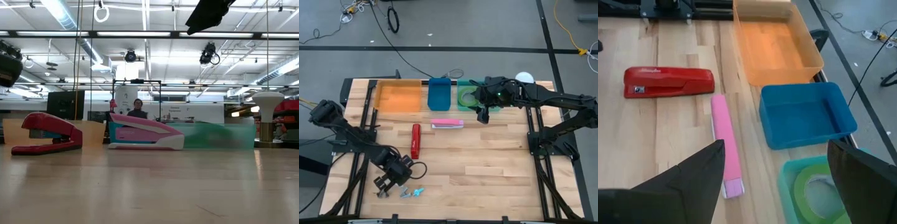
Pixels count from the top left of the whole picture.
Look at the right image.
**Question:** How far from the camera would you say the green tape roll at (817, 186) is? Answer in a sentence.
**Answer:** The depth of the green tape roll at (817, 186) is 0.389 m.

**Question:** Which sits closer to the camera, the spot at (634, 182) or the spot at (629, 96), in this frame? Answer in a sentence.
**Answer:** For the spot at (634, 182) versus the spot at (629, 96), closer to the camera is the spot at (634, 182).

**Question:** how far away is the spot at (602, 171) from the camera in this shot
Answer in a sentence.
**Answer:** From where the picture was taken, the spot at (602, 171) is about 0.355 m away.

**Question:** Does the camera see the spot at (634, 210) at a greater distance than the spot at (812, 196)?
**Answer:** no

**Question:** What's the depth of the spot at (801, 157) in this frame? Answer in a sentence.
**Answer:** The spot at (801, 157) lies at roughly 0.420 m from the camera.

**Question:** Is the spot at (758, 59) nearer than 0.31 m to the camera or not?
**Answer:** no

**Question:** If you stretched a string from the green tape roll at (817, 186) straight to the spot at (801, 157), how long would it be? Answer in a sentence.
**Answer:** The vector from the green tape roll at (817, 186) to the spot at (801, 157) has a length of 0.064 m.

